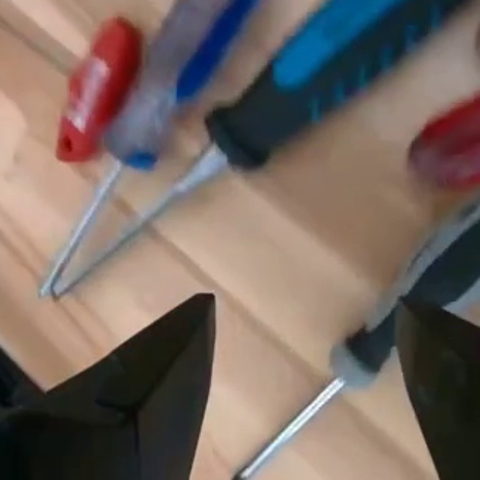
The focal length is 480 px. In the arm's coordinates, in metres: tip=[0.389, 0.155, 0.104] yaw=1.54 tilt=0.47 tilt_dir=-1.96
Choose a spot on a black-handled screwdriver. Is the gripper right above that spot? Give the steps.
Black-handled screwdriver: pixel (394, 3)
Going straight down, the gripper lands at: (393, 225)
Error right in the image ≈ 0.003 m
Error up in the image ≈ 0.080 m
Image right, in the arm's axes = (cos(yaw), sin(yaw)) = (cos(1.54), sin(1.54)) = (0.031, 1.000)
Image up, in the arm's axes = (-sin(yaw), cos(yaw)) = (-1.000, 0.031)
Move = error right * image right + error up * image up = 0.003 * (0.031, 1.000) + 0.080 * (-1.000, 0.031) = (-0.080, 0.005) m
New position = tip + move = (0.389, 0.155) + (-0.080, 0.005) = (0.309, 0.160) m
Distance to move = sqrt((-0.080)^2 + 0.005^2) = 0.080 m
Lined up (within 0.02 m)? 0.080 >= 0.02, so no
